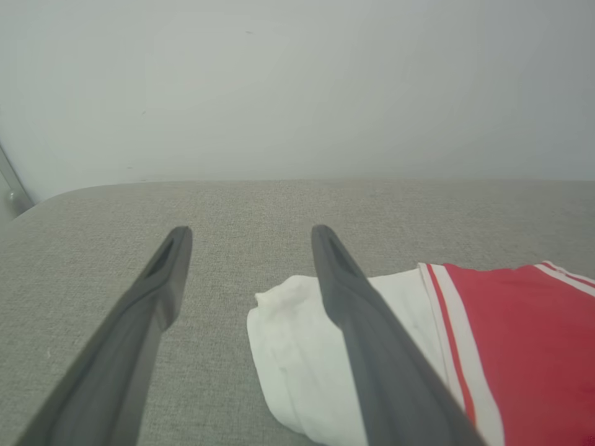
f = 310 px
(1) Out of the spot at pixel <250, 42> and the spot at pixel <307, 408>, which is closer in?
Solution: the spot at pixel <307, 408>
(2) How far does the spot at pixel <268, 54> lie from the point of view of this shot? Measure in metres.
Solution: 0.482 meters
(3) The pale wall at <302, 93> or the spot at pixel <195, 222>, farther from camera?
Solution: the pale wall at <302, 93>
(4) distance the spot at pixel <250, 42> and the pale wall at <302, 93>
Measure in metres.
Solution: 0.118 meters
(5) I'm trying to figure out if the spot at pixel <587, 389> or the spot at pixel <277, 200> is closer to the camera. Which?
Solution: the spot at pixel <587, 389>
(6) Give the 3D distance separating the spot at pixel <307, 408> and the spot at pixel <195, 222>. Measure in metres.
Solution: 0.204 meters
